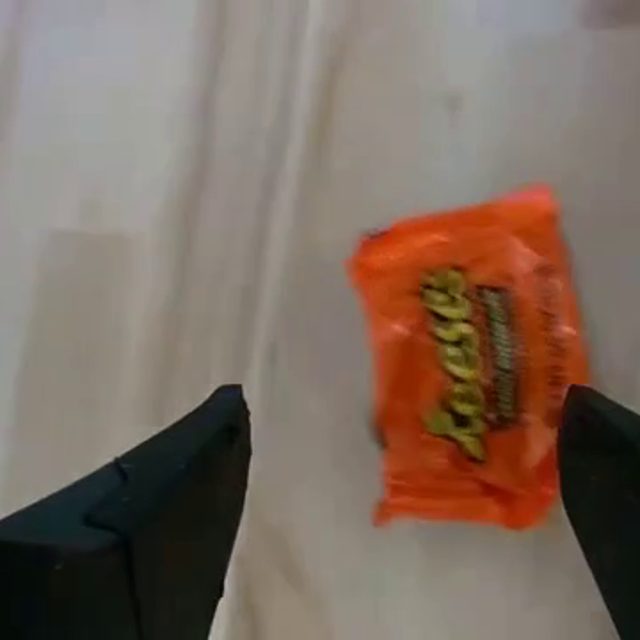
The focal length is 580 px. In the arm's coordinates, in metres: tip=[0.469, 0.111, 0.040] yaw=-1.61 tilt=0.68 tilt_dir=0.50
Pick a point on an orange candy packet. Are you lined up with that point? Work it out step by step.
Orange candy packet: at (475, 367)
Going straight down, the gripper lands at: (435, 422)
Offset right in the picture ≈ 0.009 m
Offset up in the picture ≈ 0.011 m
Picture right, in the arm's axes = (cos(yaw), sin(yaw)) = (cos(-1.61), sin(-1.61)) = (-0.039, -0.999)
Picture up, in the arm's axes = (-sin(yaw), cos(yaw)) = (0.999, -0.039)
Move = offset right × picture right + offset up × picture up = 0.009 × (-0.039, -0.999) + 0.011 × (0.999, -0.039) = (0.011, -0.009) m
Goal = tip + move = (0.469, 0.111) + (0.011, -0.009) = (0.480, 0.102) m
Length of the move = √(0.011² + (-0.009)²) = 0.014 m
Lined up (within 0.02 m)? 0.014 < 0.02, so yes
